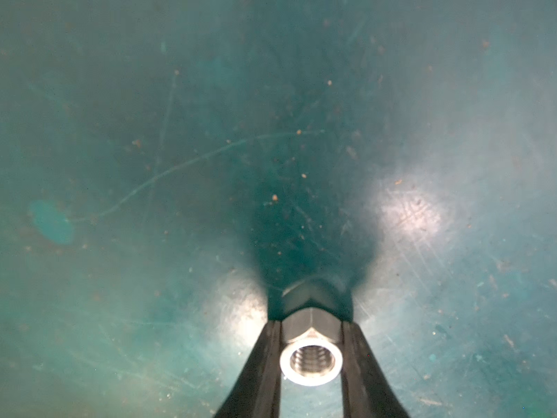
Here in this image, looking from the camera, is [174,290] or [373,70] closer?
[373,70]

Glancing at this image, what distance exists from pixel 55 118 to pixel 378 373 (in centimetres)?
11.7

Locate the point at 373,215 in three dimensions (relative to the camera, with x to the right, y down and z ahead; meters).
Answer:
(0.033, 0.002, 0.078)

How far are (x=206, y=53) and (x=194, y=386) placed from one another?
12.2 centimetres

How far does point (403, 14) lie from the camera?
0.060m

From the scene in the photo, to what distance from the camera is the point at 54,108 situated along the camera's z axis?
7.4 centimetres

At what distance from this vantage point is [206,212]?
3.23 inches

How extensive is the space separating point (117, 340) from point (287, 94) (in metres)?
0.110

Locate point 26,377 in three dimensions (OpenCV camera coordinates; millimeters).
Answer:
(-105, 66, 112)

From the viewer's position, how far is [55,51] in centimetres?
6.9

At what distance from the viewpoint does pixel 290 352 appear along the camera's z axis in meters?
0.085

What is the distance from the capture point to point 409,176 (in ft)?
0.240

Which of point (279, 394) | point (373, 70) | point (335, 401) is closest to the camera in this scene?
point (373, 70)

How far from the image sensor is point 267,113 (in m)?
0.070

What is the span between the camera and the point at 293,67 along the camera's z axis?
0.066m

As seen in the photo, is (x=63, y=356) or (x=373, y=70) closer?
(x=373, y=70)

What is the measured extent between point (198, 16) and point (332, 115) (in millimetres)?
43
